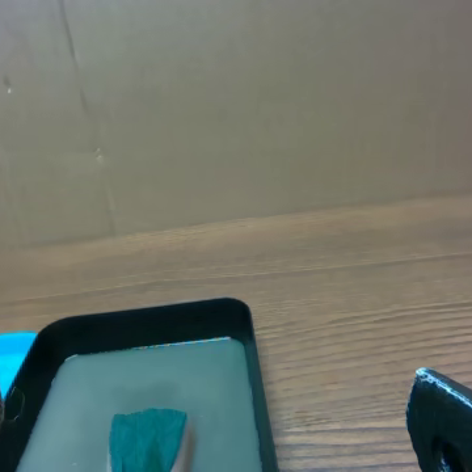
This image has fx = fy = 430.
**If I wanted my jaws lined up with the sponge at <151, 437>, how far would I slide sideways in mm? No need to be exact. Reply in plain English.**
Seen from the wrist camera, the sponge at <151, 437> is offset from the fingertips by 33mm left.

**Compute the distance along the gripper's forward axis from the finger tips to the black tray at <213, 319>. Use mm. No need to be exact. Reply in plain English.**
The approach-axis offset between the TCP and the black tray is 242mm.

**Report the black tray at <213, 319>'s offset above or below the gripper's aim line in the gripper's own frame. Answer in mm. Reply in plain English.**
The gripper's vertical error to the black tray at <213, 319>, expressed in its own frame, is 155mm down.

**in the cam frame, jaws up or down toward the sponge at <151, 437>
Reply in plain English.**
To point right at the sponge at <151, 437>, the image-frame shift for the gripper is down.

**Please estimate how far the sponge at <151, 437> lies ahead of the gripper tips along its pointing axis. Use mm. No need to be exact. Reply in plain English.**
Measured along the approach axis, the fingertips are short of the sponge at <151, 437> by 118mm.

